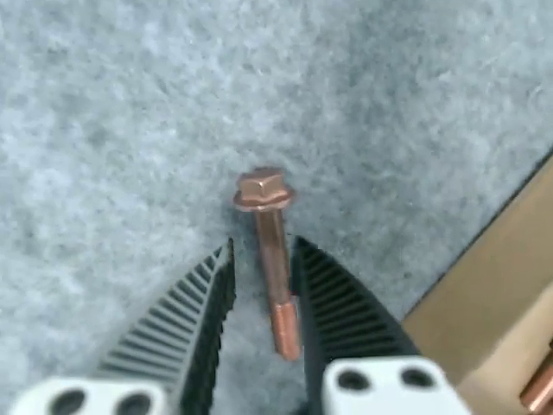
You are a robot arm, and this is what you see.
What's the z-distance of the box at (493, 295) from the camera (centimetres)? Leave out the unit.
14
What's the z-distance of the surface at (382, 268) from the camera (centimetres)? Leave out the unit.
16
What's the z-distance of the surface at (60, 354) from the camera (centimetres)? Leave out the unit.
14
